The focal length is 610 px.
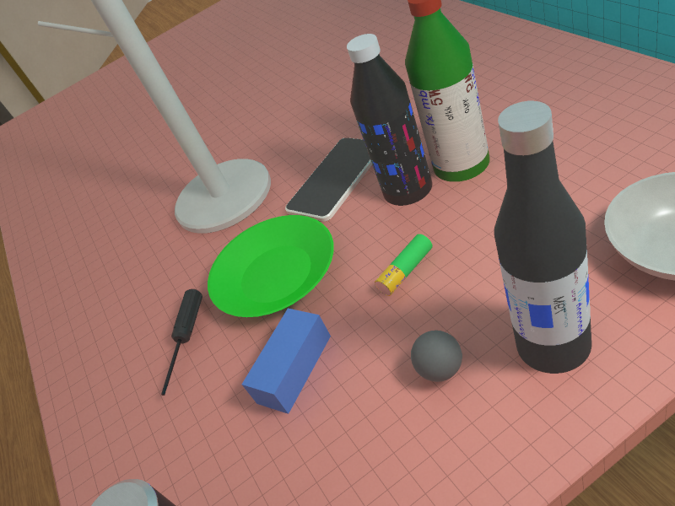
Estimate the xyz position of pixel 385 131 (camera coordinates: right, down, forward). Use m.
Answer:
(0.048, -0.123, 0.618)

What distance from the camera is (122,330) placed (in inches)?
27.36

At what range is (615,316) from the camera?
508 mm

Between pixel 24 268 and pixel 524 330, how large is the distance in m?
0.699

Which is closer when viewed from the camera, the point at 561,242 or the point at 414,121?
the point at 561,242

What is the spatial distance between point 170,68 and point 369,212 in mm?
676

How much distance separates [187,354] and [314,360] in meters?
0.150

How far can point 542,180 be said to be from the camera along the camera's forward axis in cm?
36.9

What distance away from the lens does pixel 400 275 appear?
1.955 ft

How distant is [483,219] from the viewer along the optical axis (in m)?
0.634

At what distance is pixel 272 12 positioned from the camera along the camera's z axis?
3.966 ft

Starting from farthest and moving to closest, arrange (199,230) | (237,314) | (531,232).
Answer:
(199,230)
(237,314)
(531,232)

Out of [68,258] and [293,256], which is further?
[68,258]

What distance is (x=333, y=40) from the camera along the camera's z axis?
103.4 cm

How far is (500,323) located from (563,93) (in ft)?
1.142

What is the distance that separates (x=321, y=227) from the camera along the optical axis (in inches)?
26.54

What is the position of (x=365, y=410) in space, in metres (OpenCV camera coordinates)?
(0.024, 0.135, 0.523)
